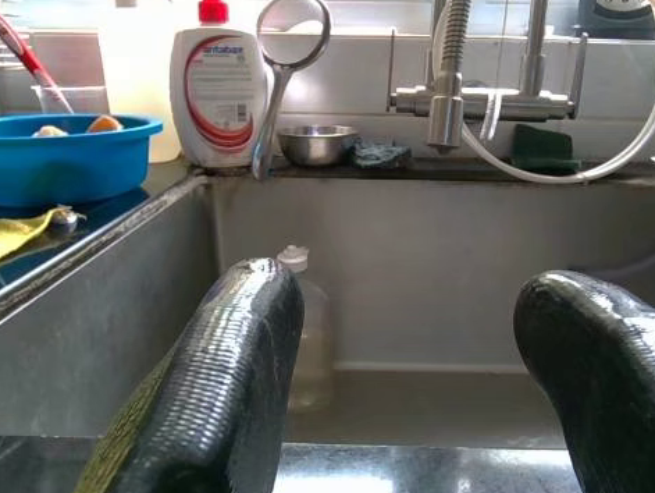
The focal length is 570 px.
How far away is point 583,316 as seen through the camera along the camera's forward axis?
0.252ft

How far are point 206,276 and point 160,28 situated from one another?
0.807ft

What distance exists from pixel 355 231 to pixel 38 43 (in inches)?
14.73

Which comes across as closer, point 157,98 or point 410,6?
point 157,98

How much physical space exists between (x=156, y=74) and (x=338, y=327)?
32.2 centimetres

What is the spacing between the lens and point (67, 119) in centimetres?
53.2

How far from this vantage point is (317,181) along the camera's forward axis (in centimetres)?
57.1

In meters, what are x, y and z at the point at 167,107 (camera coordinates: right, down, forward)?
(-0.159, -0.139, 0.578)

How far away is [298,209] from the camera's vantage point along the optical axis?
58.3cm

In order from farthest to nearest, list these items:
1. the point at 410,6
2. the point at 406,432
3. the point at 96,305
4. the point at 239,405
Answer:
the point at 410,6
the point at 406,432
the point at 96,305
the point at 239,405

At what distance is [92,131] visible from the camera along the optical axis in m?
0.507

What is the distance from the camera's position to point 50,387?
0.307 metres

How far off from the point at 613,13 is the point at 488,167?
23.0 cm

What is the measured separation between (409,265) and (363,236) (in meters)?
0.059

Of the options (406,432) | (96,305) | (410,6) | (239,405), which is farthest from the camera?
(410,6)

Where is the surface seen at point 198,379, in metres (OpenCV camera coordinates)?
(-0.014, 0.015, 0.062)

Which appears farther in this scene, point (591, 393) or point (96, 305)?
point (96, 305)

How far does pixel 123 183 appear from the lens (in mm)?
458

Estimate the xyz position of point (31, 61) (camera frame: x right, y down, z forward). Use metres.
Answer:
(-0.281, -0.176, 0.559)

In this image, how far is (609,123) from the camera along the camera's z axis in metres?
0.563

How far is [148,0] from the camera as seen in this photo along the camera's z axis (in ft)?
1.852

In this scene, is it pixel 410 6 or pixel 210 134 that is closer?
pixel 210 134

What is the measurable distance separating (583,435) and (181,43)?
540mm
